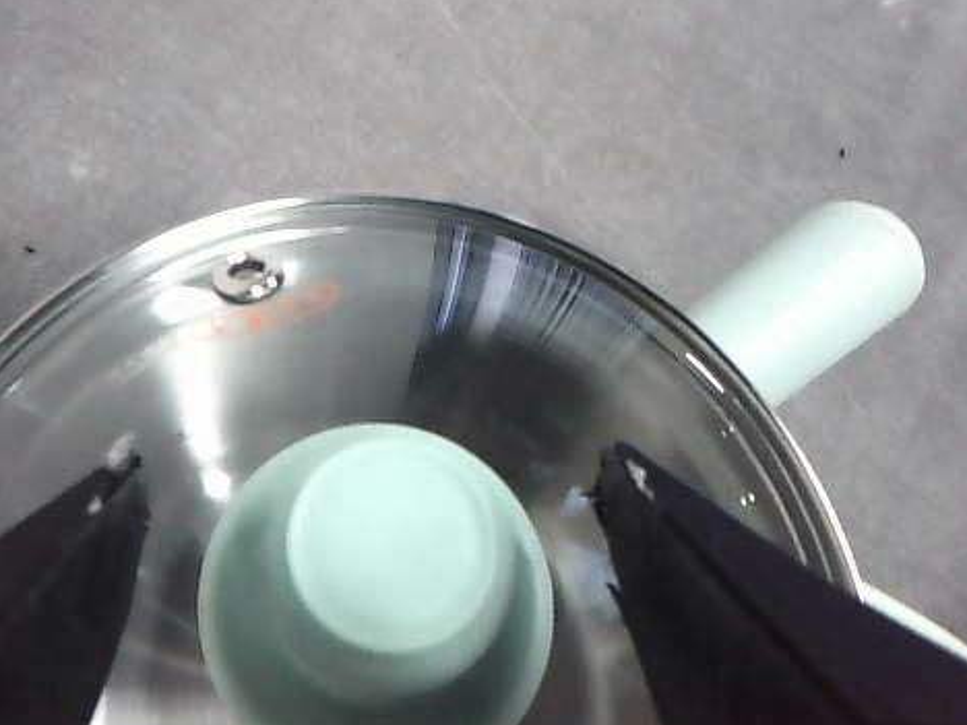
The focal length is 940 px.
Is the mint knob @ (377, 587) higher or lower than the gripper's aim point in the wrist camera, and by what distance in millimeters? 4 mm down.
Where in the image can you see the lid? (319, 376)
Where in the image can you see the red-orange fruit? The camera can't see the red-orange fruit from here.
